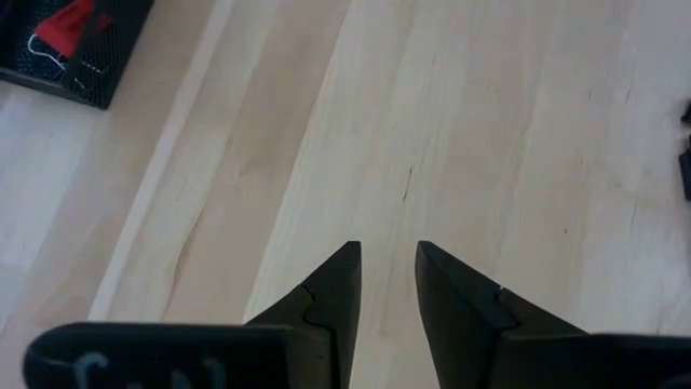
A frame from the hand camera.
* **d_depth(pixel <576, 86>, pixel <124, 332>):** 7.8 inches
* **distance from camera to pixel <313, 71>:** 9.4 inches
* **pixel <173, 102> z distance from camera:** 9.4 inches
